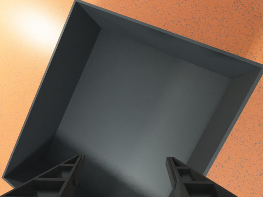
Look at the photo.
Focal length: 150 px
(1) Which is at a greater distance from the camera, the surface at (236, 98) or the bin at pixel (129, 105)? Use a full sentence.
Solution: Looking at the surface at (236, 98) and the bin at pixel (129, 105), the one further back is the bin at pixel (129, 105).
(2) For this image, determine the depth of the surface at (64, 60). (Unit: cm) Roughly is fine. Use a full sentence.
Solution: Along the camera's viewing axis, the surface at (64, 60) is 25 centimeters out.
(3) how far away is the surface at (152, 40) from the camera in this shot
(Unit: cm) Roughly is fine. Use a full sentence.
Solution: The distance between the lens and the surface at (152, 40) is 23 centimeters.
